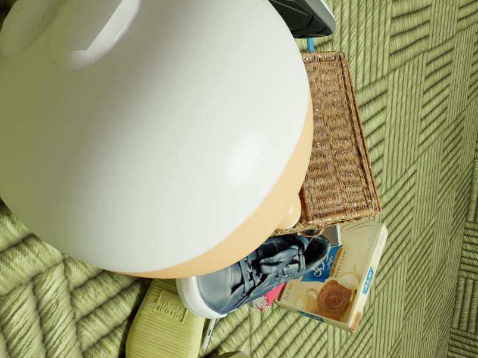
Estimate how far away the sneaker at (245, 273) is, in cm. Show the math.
Edge pixels: (184, 305), (328, 240)
Real size across the line of sight ~ 19.8 cm
Apparent size = sqrt((328 - 184)**2 + (305 - 240)**2) = 158 px
Focal length ~ 550 px
Distance = focal length * real size / apparent size = 550 * 19.8 / 158 = 68.9 cm
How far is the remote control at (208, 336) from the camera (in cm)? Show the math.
Edge pixels: (213, 318), (202, 350)
Real size across the line of sight ~ 4.8 cm
Apparent size = sqrt((213 - 202)**2 + (350 - 318)**2) = 34 px
Distance = focal length * real size / apparent size = 550 * 4.8 / 34 = 77.6 cm
